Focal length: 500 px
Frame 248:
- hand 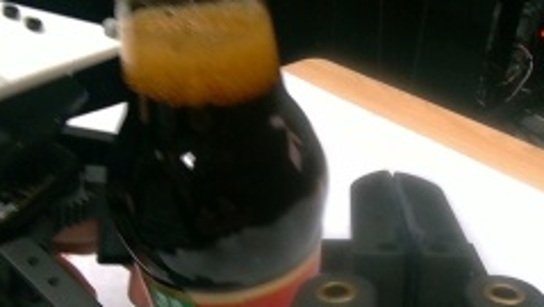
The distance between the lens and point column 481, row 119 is 1696 millimeters.
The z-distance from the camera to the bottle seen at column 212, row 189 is 130 millimeters.
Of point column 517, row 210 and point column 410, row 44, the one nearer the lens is point column 517, row 210.
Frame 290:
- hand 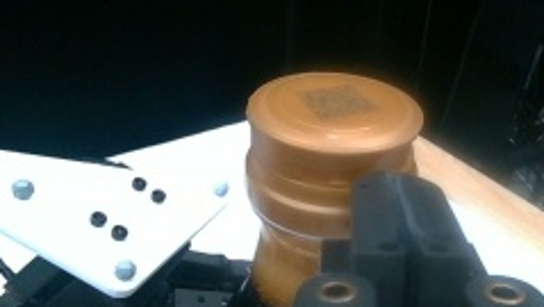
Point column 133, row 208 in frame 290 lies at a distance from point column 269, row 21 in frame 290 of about 1102 millimeters.
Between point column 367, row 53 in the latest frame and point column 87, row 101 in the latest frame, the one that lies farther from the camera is point column 367, row 53 in the latest frame.
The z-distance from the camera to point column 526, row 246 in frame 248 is 329 millimeters.
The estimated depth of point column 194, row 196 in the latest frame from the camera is 159 millimeters.
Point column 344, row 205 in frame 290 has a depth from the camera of 107 millimeters.
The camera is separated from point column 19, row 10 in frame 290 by 878 millimeters.
